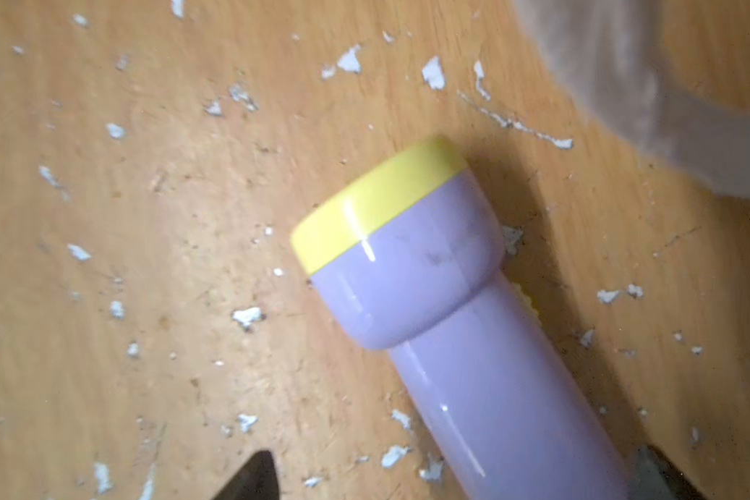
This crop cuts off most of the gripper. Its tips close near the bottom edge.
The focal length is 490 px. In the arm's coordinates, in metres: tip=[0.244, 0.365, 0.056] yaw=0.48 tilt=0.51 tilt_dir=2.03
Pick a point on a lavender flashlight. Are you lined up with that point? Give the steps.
Lavender flashlight: pixel (460, 356)
Spot straight below the gripper: (455, 451)
Gap right in the picture ~ 0.001 m
Gap up in the picture ~ 0.020 m
Picture right, in the arm's axes = (cos(yaw), sin(yaw)) = (cos(0.48), sin(0.48)) = (0.887, 0.462)
Picture up, in the arm's axes = (-sin(yaw), cos(yaw)) = (-0.462, 0.887)
Move = gap right * picture right + gap up * picture up = 0.001 * (0.887, 0.462) + 0.020 * (-0.462, 0.887) = (-0.008, 0.018) m
Goal = tip + move = (0.244, 0.365) + (-0.008, 0.018) = (0.236, 0.383) m
Distance to move = sqrt((-0.008)**2 + 0.018**2) = 0.01970 m
Lined up (within 0.02 m)? 0.01970 < 0.02, so yes
